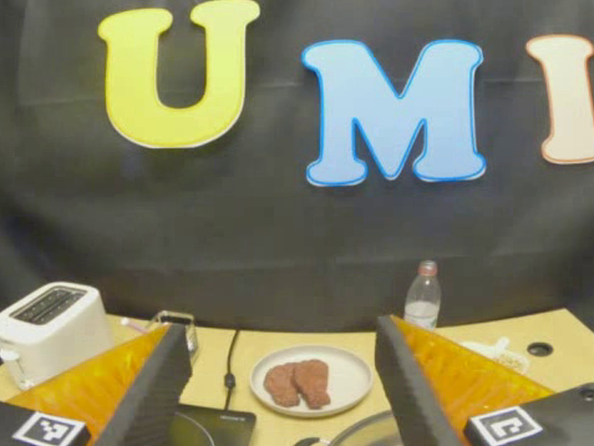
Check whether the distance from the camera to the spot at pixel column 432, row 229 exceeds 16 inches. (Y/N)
Y
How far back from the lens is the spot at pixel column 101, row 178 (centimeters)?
76.6 centimeters
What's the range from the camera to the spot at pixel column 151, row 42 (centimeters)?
67.0 centimeters
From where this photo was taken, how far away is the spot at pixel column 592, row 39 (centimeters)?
63.2 centimeters
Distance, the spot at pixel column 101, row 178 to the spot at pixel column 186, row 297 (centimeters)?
34.5 centimeters
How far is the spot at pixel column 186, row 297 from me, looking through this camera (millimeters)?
849 millimeters
